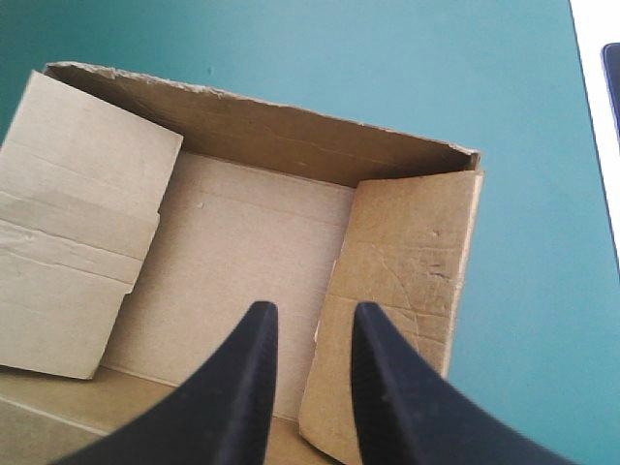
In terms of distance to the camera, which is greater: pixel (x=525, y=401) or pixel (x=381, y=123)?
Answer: pixel (x=381, y=123)
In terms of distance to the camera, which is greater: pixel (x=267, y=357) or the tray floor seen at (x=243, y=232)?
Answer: the tray floor seen at (x=243, y=232)
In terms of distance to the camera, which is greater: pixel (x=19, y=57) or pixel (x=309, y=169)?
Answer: pixel (x=19, y=57)
